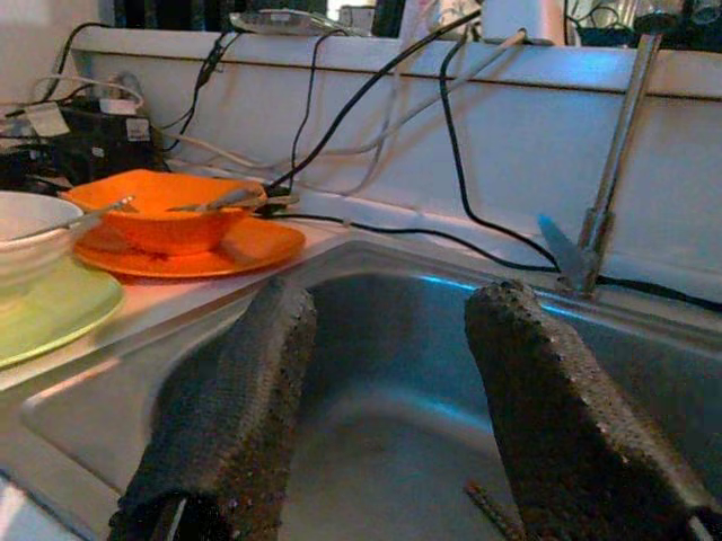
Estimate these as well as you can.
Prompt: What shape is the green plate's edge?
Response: Round and curved

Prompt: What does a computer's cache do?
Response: A cache keeps frequently used data close at hand so it can be accessed faster.

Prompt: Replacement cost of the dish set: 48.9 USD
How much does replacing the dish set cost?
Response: Replacing the dish set costs 48.9 USD.

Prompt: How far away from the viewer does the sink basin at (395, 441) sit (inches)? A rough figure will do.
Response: 19

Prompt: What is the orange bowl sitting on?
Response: The orange bowl is sitting on an orange plate.

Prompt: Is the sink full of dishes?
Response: No, there are no dishes in the visible part of the sink.

